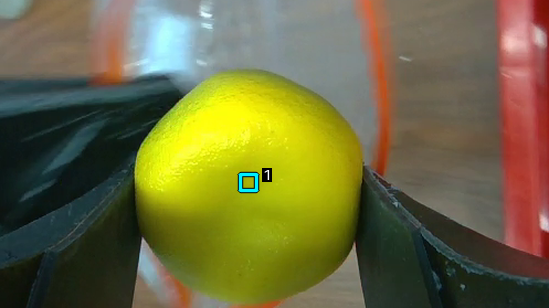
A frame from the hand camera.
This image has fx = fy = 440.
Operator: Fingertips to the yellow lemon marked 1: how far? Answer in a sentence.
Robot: The distance from the fingertips to the yellow lemon marked 1 is 3.6 cm.
